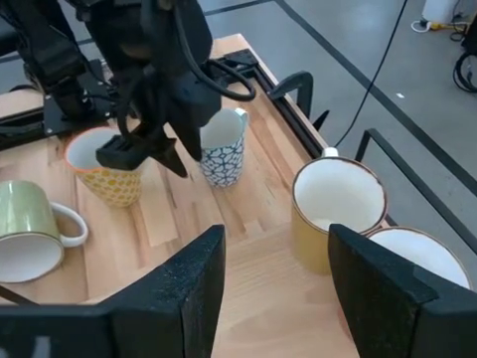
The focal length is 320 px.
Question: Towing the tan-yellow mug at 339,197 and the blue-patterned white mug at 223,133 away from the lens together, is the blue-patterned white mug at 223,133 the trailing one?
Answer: No.

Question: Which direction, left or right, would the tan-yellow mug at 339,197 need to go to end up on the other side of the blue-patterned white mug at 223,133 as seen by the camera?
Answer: Left.

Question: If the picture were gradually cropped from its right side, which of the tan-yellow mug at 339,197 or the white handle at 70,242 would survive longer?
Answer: The white handle.

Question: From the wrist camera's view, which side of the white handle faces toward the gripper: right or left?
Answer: Right.

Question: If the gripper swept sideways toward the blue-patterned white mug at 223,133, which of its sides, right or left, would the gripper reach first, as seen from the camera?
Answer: Right.

